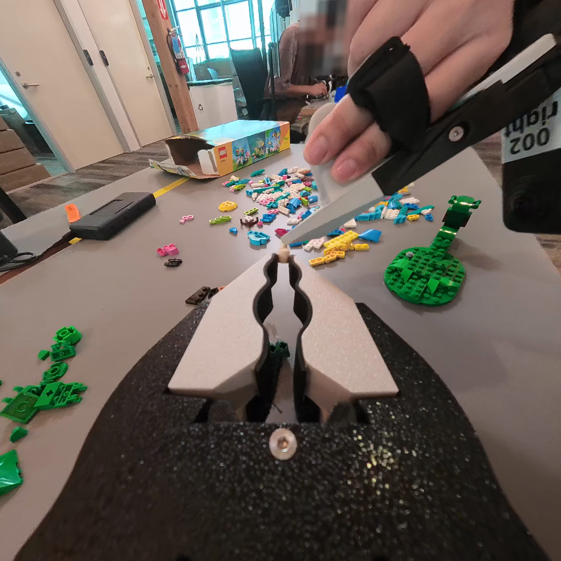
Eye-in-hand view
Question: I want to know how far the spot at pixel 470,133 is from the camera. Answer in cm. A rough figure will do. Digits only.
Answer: 10

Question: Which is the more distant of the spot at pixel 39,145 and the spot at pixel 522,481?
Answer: spot at pixel 39,145

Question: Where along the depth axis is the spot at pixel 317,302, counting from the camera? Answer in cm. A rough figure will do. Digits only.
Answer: 9

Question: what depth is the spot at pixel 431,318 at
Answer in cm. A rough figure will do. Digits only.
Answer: 20

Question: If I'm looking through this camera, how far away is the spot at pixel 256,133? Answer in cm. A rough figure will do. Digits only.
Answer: 55

